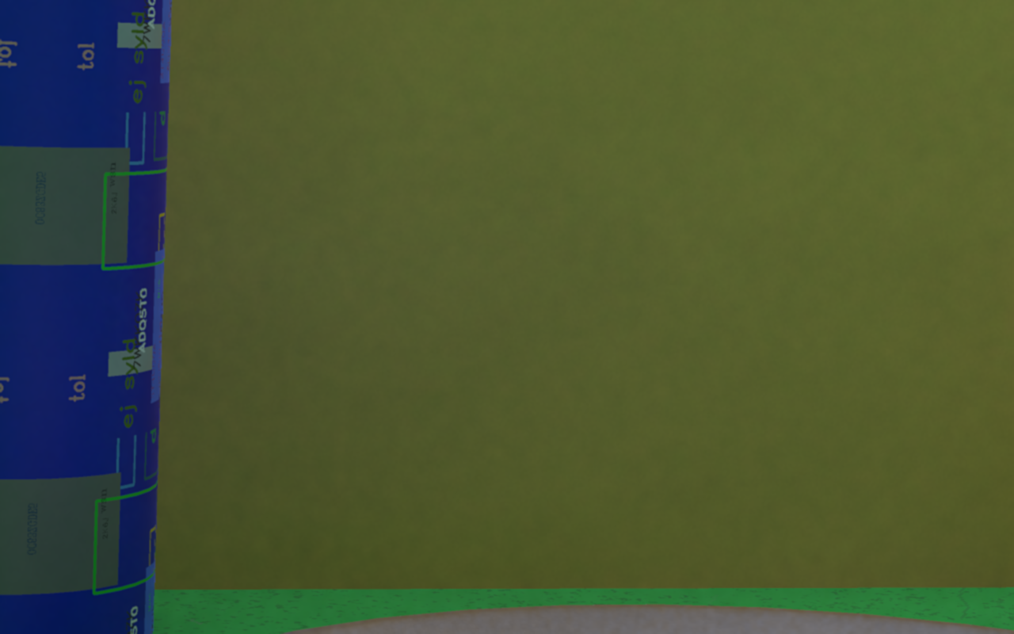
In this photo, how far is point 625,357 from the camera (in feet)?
1.815

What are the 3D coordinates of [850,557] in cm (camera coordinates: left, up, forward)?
(-6.9, -4.8, 56.8)

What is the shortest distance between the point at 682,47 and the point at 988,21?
64 mm

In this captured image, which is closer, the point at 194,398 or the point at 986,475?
the point at 194,398

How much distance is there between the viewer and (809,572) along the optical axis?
567 mm

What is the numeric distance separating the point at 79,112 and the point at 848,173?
0.581 ft

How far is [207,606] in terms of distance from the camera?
1.722 ft

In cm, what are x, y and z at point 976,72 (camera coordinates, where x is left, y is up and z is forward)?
(-9.4, 4.9, 56.3)

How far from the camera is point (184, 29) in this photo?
1.731 feet

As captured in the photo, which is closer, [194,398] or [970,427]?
[194,398]

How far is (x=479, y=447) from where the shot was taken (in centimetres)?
54.9

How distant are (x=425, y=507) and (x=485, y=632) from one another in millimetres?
118

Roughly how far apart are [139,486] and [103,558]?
0.014m

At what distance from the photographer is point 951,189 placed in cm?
56.4

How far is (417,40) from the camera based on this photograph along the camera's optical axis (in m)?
0.538

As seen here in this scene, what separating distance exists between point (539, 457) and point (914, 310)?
82 millimetres

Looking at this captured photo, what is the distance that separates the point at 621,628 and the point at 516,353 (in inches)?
4.65

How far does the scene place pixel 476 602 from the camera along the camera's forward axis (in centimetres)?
53.9

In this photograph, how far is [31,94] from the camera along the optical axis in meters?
0.441

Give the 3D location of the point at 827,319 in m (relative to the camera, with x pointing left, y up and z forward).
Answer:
(-0.064, -0.001, 0.561)
